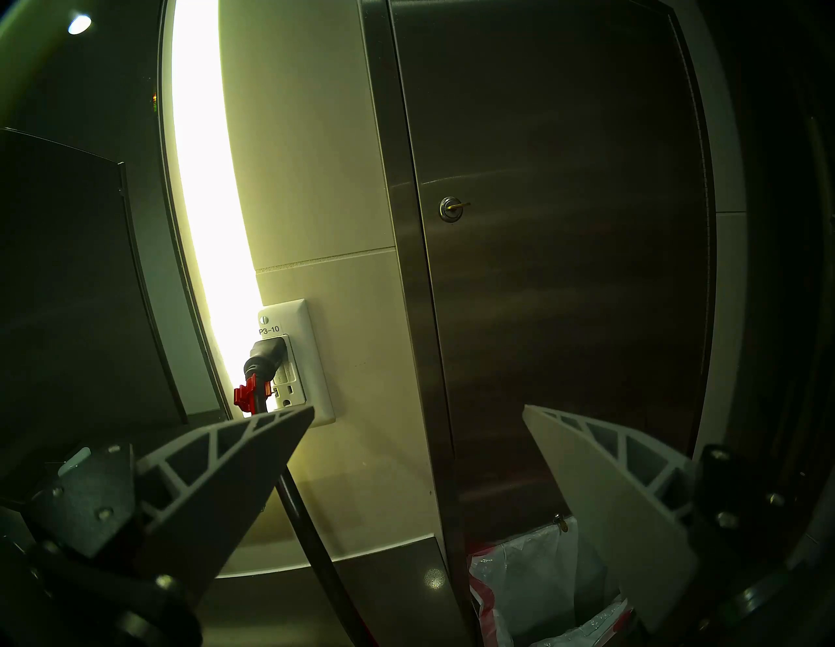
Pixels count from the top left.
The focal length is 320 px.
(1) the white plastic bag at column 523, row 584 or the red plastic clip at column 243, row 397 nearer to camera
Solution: the red plastic clip
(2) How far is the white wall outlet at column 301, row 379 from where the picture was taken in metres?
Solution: approximately 0.280 meters
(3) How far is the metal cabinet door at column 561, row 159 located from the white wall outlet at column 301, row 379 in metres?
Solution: approximately 0.324 meters
